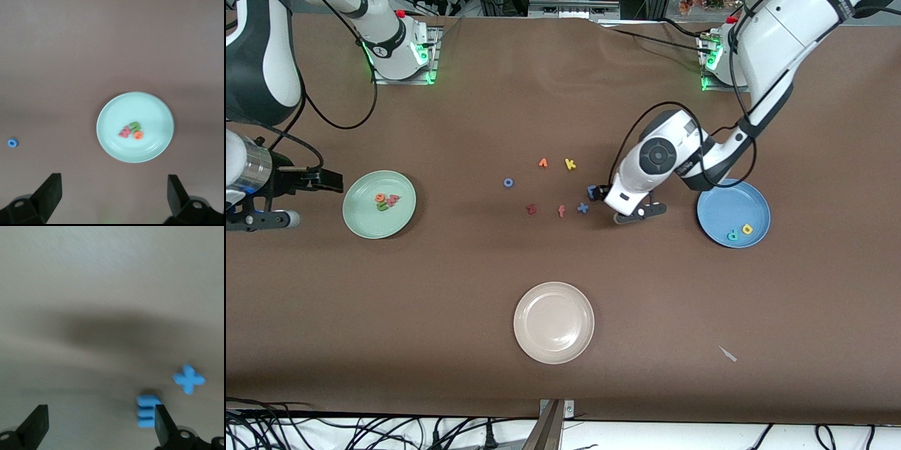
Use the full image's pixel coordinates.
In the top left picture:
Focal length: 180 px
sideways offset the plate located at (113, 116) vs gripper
left 2.5 centimetres
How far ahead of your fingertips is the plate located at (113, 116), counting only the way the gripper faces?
31.5 centimetres
